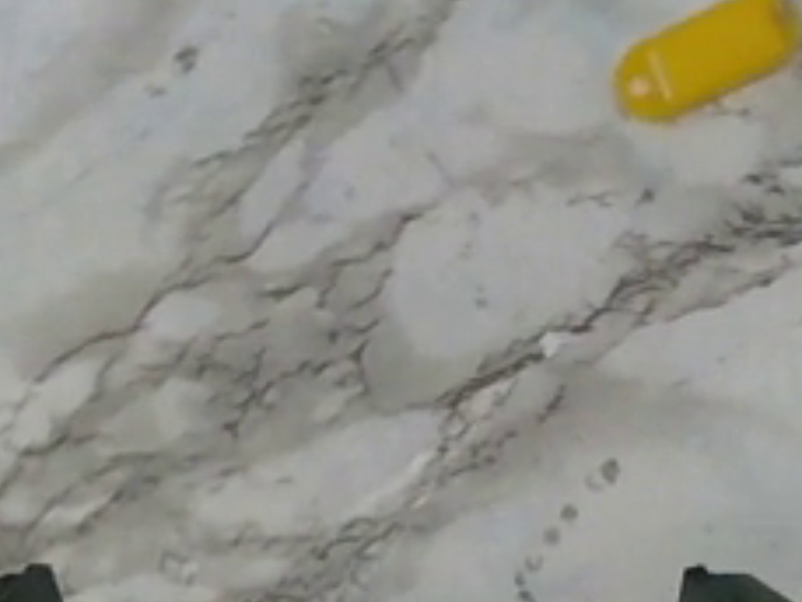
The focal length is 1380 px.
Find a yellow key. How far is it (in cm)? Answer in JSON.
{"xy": [744, 36], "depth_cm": 34.7}
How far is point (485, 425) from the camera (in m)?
0.367
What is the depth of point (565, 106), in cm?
36.2
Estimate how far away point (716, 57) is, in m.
0.349
